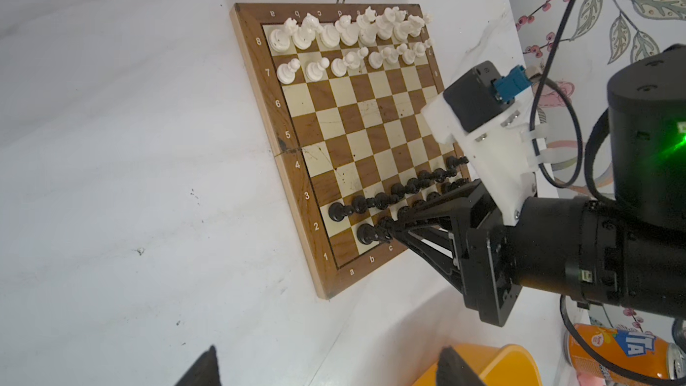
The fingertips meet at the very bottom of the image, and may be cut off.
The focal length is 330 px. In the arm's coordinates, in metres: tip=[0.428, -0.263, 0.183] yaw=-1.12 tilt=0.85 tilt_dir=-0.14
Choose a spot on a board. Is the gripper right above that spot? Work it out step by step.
Board: at (352, 142)
Going straight down, the gripper lands at: (195, 303)
Offset right in the image ~ 0.128 m
Offset up in the image ~ 0.129 m
Image right, in the arm's axes = (cos(yaw), sin(yaw)) = (cos(-1.12), sin(-1.12)) = (0.436, -0.900)
Image up, in the arm's axes = (-sin(yaw), cos(yaw)) = (0.900, 0.436)
Move = offset right * image right + offset up * image up = 0.128 * (0.436, -0.900) + 0.129 * (0.900, 0.436) = (0.172, -0.059) m
Target = tip + move = (0.428, -0.263) + (0.172, -0.059) = (0.600, -0.322) m
Length of the move = sqrt(0.172**2 + (-0.059)**2) = 0.182 m
Lined up (within 0.02 m)? 0.182 >= 0.02, so no
